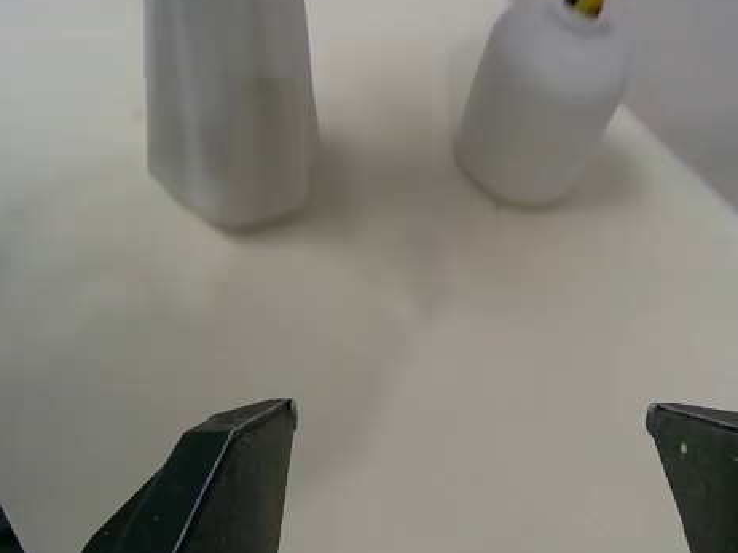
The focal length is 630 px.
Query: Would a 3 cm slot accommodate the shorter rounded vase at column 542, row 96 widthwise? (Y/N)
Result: N.
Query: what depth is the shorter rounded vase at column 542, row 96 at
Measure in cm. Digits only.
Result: 29.5
